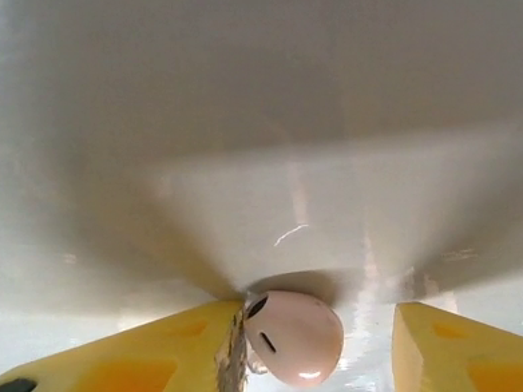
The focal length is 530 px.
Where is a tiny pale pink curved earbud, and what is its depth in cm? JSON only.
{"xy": [294, 332], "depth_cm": 8.4}
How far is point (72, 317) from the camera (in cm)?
9.0
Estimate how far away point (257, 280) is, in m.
0.085
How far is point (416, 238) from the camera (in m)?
0.078
